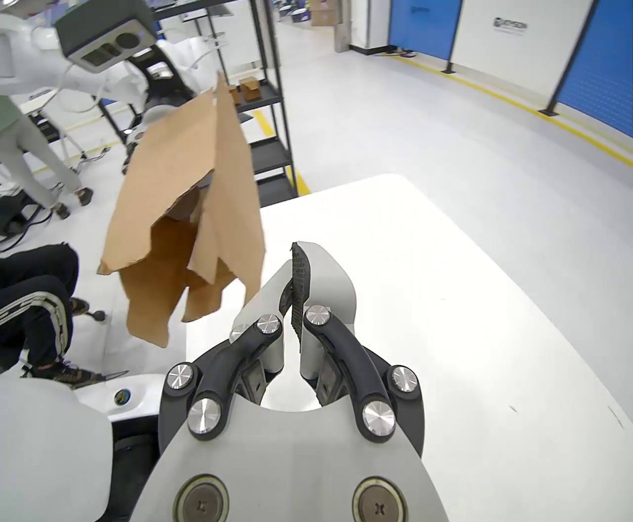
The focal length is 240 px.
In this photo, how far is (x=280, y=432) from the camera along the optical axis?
58mm

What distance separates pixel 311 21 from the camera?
3968 mm

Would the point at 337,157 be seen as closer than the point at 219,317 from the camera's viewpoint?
No

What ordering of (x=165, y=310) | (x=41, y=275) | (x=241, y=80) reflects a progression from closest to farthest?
1. (x=165, y=310)
2. (x=41, y=275)
3. (x=241, y=80)

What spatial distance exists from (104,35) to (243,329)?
22.6 cm

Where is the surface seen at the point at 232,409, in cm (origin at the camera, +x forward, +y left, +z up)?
(6.3, 1.7, -3.9)

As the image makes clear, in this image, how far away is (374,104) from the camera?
8.104 ft

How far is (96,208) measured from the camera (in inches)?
82.14

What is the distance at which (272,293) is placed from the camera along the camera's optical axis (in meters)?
0.104

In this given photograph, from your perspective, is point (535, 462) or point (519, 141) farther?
point (519, 141)

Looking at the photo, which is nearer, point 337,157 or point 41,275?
point 41,275

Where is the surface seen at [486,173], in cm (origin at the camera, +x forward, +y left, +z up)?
(158.1, -136.0, 62.5)

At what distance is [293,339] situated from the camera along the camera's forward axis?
40.6cm

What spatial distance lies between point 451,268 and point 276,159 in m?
0.998

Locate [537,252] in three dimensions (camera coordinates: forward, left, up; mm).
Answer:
(1170, -1305, 46)

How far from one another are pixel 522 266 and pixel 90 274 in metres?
2.586

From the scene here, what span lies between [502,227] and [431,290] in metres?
1.336

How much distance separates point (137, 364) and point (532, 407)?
55.39 inches

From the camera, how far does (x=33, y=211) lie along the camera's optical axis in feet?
7.329

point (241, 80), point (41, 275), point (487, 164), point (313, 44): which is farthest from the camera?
point (313, 44)

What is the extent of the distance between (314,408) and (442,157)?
2.077 meters

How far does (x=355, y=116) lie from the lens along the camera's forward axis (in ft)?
7.689

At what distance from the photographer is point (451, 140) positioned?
73.90 inches
